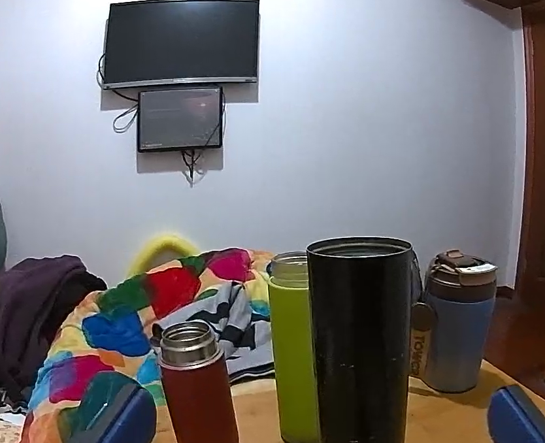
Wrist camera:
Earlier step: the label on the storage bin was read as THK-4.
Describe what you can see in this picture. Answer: Several bottles and tumblers stand on a wooden surface in front of a multicoloured cloth, with a screen mounted on the wall behind them.
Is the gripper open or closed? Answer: The gripper is open.
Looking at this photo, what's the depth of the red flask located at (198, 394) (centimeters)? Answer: 30.7
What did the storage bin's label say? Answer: THK-4
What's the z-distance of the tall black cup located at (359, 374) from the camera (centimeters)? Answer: 21.7
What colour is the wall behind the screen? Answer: White, slightly bluish
